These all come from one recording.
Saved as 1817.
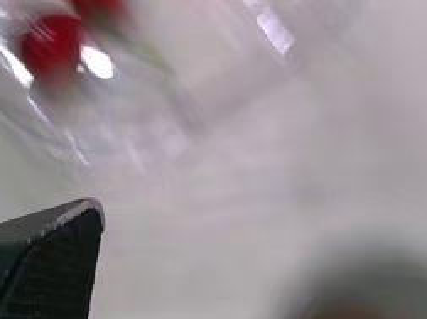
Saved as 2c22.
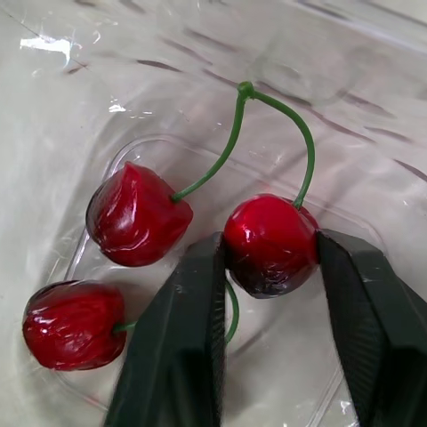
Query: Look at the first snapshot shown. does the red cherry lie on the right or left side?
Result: Left.
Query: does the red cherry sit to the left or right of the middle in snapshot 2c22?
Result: Left.
